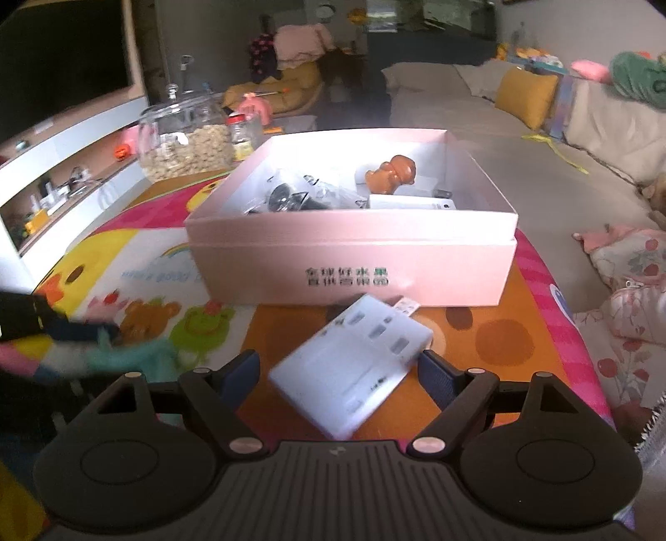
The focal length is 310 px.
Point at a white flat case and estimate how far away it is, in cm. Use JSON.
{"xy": [353, 366], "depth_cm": 14.7}
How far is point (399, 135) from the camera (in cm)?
30.1
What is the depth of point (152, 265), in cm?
26.1
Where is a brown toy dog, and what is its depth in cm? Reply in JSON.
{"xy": [391, 173], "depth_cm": 27.0}
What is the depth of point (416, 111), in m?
1.162
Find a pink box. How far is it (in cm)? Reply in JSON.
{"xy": [353, 250], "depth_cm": 17.1}
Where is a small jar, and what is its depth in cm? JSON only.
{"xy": [244, 135], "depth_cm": 84.4}
